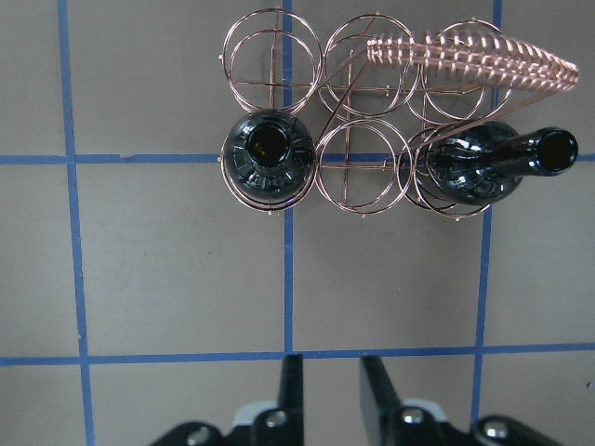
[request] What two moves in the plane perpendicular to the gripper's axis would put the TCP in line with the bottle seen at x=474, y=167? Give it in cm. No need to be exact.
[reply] right: 12 centimetres, up: 8 centimetres
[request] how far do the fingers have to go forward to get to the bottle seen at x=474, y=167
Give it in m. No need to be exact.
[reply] 0.18 metres
